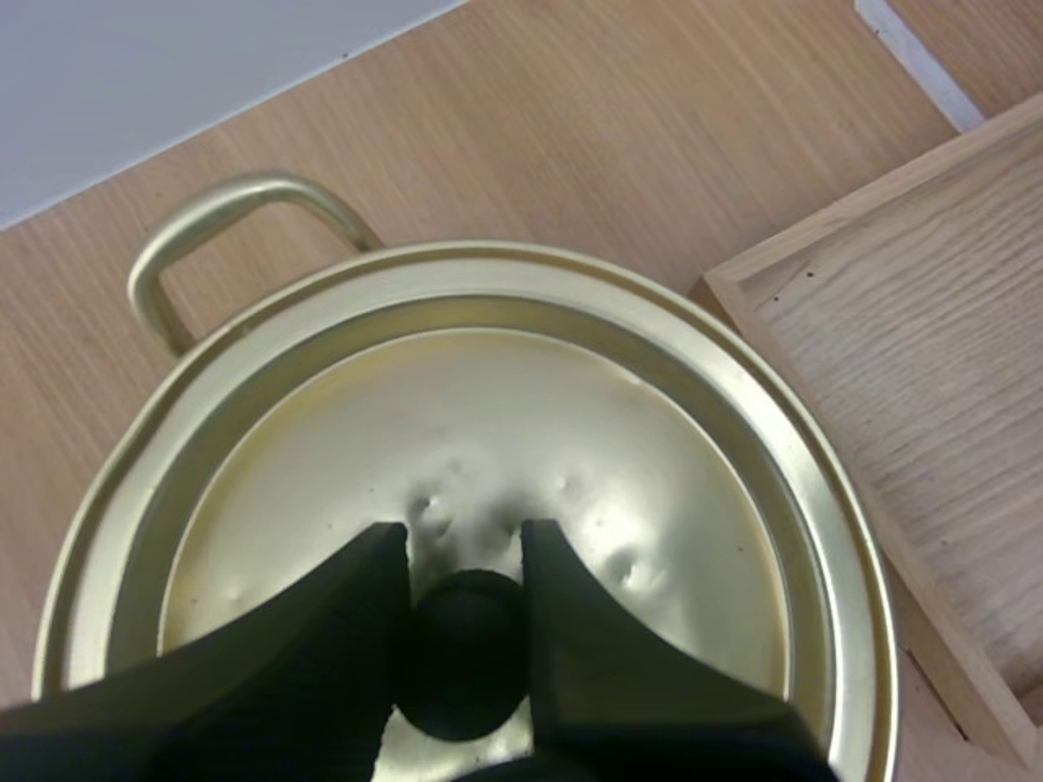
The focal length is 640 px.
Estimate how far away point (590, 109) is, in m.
0.24
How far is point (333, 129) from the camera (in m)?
0.24
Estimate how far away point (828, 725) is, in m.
0.13
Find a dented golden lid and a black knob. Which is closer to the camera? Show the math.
Dented golden lid: at (522, 424), depth ~ 13.8 cm
Black knob: at (465, 654), depth ~ 10.9 cm
Compare the depths: 10.9 < 13.8
Closer: black knob
